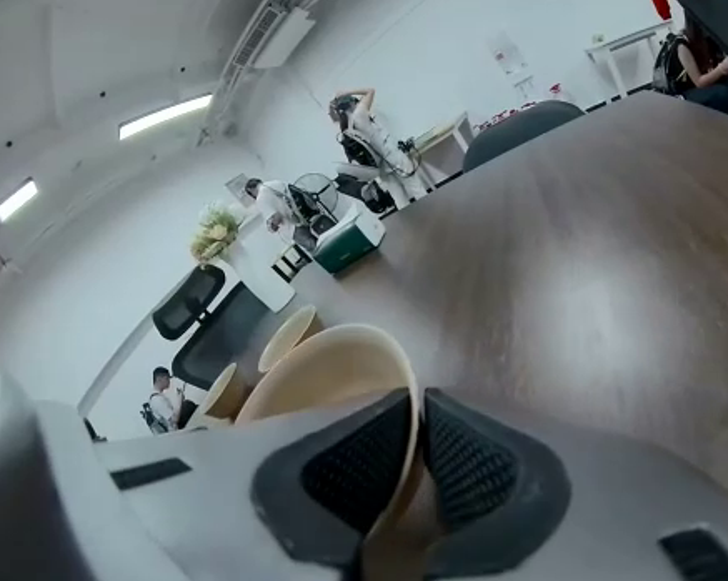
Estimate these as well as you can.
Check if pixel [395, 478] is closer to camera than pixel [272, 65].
yes
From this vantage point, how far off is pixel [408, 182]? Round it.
about 2.2 m
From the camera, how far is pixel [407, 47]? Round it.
about 2.1 m
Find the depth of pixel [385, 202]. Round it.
about 3.1 m
